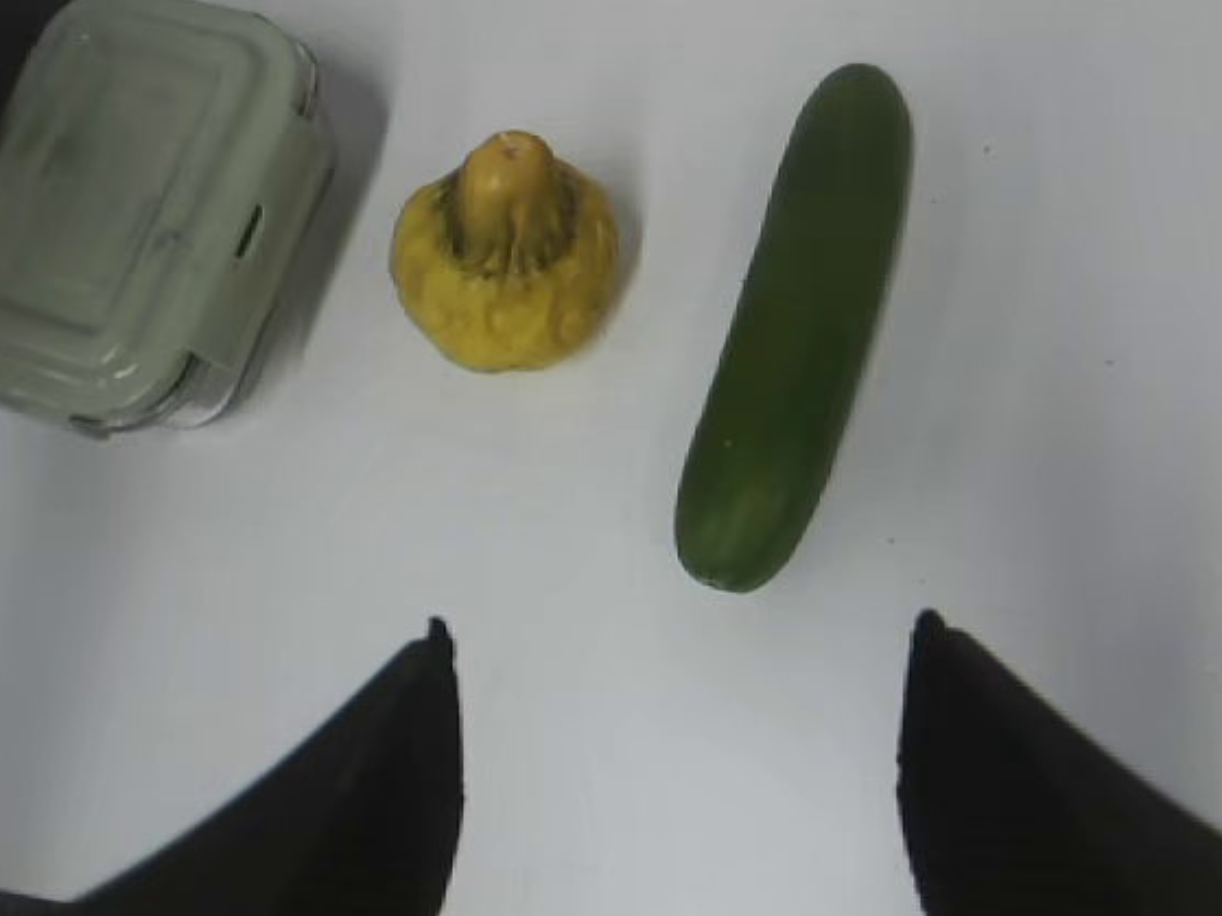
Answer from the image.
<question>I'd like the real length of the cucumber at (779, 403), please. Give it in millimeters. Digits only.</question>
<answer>182</answer>
